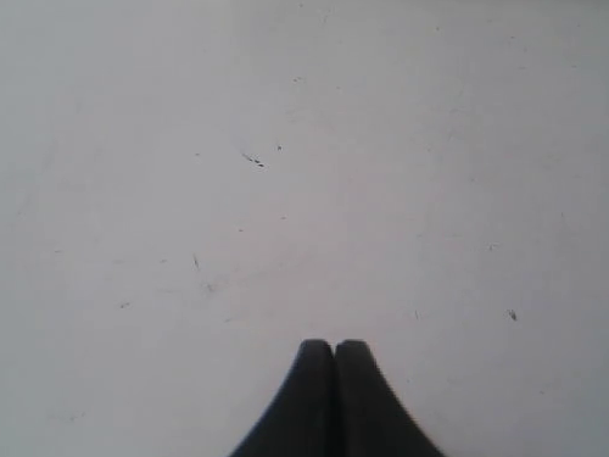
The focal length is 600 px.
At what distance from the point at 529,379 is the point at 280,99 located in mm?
207

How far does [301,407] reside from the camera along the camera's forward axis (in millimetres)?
89

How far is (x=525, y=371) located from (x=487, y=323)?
2.4 centimetres

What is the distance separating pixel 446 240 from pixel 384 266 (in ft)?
0.111

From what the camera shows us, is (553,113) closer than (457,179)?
No

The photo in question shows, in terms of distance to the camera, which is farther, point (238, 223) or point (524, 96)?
point (524, 96)

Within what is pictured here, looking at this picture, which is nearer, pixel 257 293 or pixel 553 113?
pixel 257 293

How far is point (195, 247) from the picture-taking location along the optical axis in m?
0.277

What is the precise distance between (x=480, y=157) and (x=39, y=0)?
324 millimetres

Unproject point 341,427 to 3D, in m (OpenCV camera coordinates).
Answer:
(0.006, 0.030, 0.090)

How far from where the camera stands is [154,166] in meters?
0.314

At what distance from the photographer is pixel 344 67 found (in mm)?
374

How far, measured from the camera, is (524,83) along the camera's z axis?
36.2cm

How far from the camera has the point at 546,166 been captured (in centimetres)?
31.3

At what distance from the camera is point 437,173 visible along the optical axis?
1.015 ft

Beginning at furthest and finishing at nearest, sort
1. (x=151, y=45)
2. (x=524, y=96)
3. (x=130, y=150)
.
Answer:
(x=151, y=45) → (x=524, y=96) → (x=130, y=150)

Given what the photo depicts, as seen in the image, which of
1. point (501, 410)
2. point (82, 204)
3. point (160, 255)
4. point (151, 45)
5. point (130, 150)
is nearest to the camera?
point (501, 410)

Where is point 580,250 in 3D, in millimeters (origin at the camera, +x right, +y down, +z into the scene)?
(128, 10, 275)

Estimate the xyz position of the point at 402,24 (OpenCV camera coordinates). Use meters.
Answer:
(0.067, -0.139, 0.407)

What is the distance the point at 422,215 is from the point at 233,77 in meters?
0.153

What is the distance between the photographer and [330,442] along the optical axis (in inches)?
3.50

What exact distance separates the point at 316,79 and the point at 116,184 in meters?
0.137

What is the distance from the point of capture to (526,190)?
0.301 meters
